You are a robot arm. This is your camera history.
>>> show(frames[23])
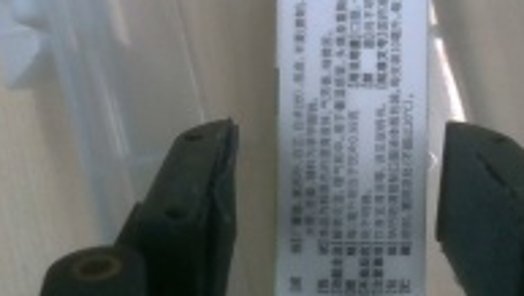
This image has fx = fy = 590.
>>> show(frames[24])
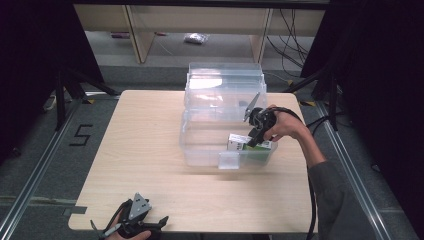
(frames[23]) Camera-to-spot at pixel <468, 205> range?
89 millimetres.
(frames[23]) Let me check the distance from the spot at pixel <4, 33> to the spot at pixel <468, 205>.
I'd say 121 millimetres.
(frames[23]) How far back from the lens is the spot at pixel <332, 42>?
Depth: 108 millimetres.
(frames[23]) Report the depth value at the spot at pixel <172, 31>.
Around 206 millimetres.
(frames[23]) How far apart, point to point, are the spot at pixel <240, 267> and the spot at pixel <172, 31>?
Around 86 millimetres.
